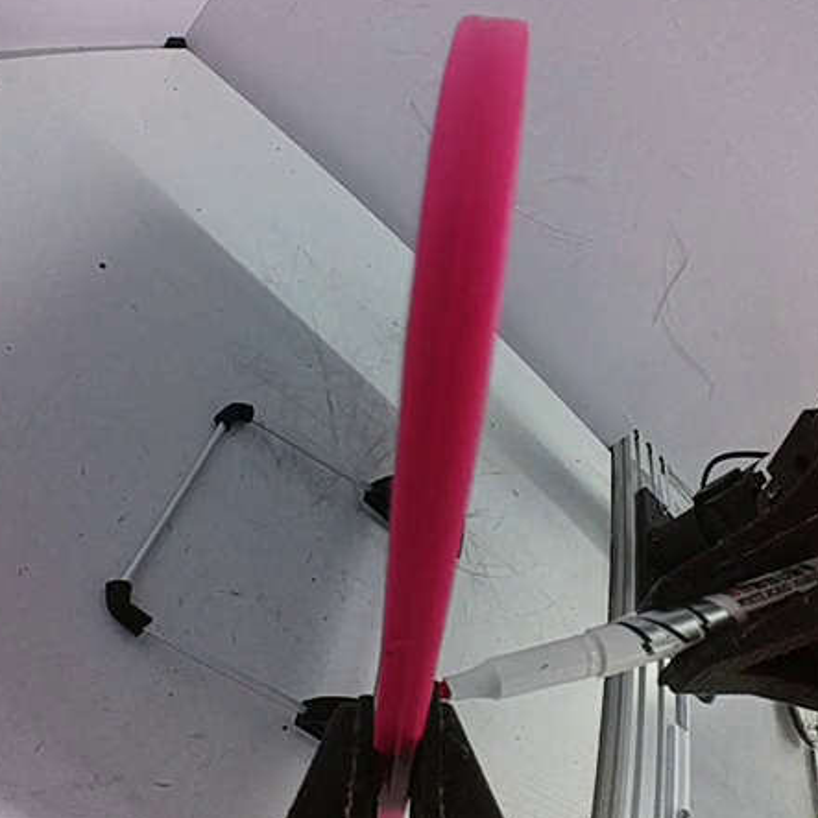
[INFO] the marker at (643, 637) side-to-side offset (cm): 4.6 to the right
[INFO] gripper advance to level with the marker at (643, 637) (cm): 1.6
